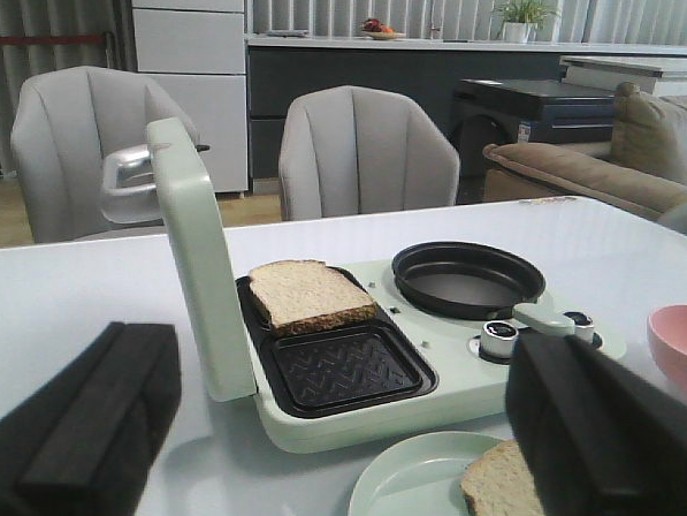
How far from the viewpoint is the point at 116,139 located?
1.612 m

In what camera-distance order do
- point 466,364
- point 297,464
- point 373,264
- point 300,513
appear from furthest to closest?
point 373,264 → point 466,364 → point 297,464 → point 300,513

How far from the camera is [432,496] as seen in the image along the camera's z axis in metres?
0.428

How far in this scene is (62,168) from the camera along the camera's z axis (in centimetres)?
152.7

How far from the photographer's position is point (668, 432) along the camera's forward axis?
71 mm

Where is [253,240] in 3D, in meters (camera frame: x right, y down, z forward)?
(-0.140, -0.028, 0.881)

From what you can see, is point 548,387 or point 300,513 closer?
point 548,387

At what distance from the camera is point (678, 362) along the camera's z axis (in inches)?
20.77

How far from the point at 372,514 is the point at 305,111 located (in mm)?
1133

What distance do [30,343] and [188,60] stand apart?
106.44 inches

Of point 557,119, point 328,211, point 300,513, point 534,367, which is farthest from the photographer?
point 557,119

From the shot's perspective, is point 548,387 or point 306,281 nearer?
point 548,387

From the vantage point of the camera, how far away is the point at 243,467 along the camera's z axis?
45.2 centimetres

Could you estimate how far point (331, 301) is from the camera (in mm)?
558

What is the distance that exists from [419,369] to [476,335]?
8.4cm

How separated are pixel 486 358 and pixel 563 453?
0.430 m

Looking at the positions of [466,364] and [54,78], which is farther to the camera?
[54,78]

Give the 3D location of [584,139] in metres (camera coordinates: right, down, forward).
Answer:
(0.918, -0.451, 2.148)

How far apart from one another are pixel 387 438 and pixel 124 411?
0.400m

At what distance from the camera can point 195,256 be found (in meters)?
0.325

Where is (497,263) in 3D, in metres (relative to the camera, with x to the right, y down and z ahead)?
(0.185, 0.006, 0.677)

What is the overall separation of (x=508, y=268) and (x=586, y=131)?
1.713 metres

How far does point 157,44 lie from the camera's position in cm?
292.7
